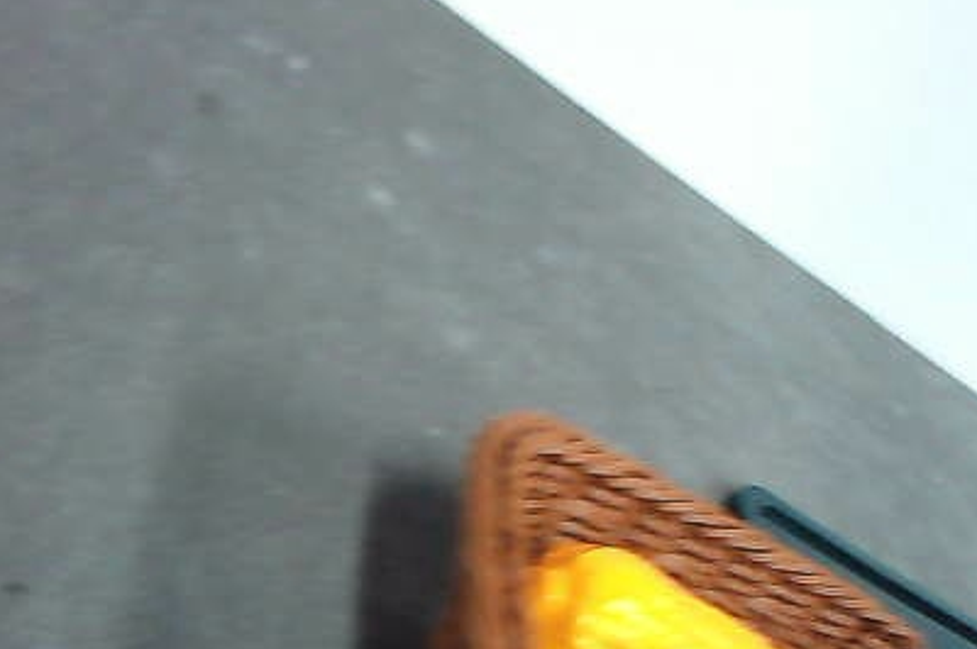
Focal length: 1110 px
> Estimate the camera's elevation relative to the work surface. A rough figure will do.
219 mm
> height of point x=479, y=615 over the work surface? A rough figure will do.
63 mm
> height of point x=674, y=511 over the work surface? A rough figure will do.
63 mm
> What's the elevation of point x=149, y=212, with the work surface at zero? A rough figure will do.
0 mm
